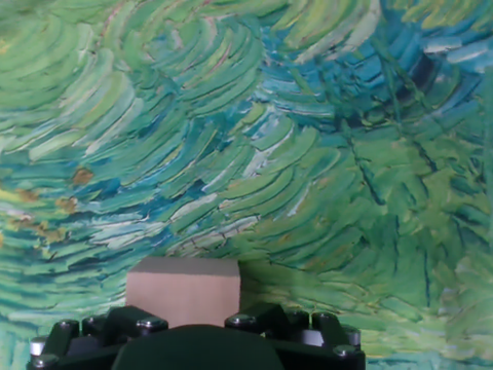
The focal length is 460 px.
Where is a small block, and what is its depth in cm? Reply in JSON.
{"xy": [184, 291], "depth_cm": 23.2}
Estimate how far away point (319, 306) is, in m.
0.284
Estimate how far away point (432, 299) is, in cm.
27.9
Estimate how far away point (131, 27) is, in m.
0.294
